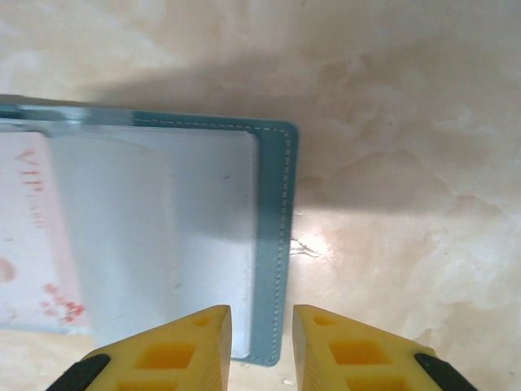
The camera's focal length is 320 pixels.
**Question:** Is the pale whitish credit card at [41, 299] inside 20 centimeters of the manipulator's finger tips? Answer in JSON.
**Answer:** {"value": true}

